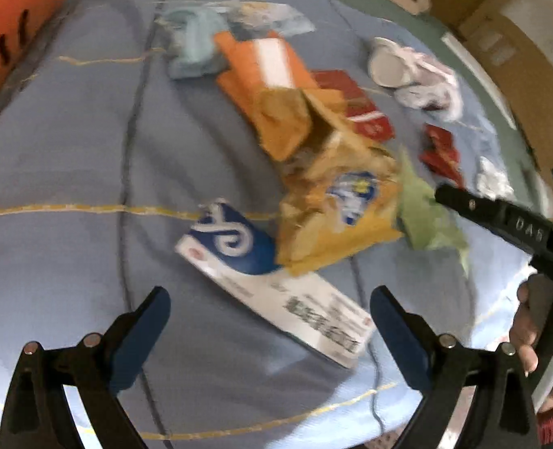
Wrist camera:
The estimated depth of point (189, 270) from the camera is 14 cm.
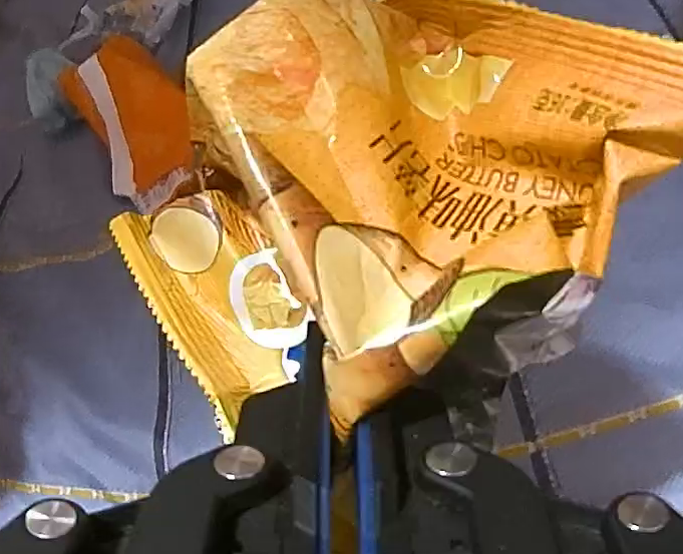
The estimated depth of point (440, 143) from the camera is 10 cm.
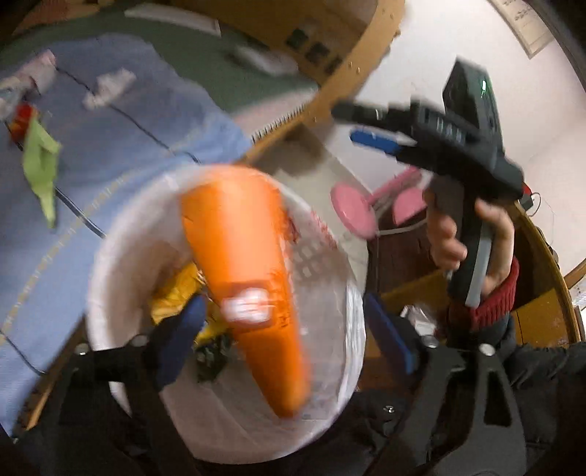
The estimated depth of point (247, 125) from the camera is 44 cm.
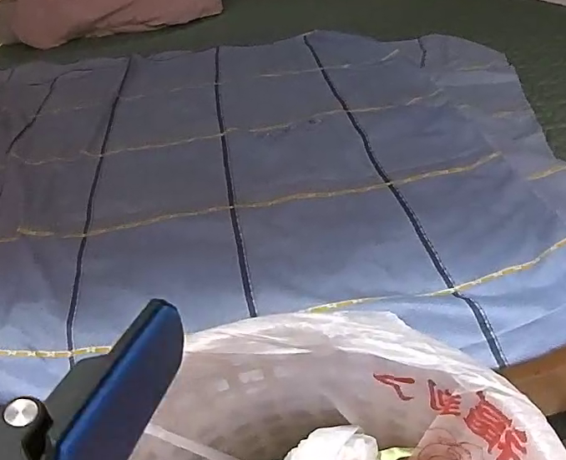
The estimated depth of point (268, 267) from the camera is 45 cm.
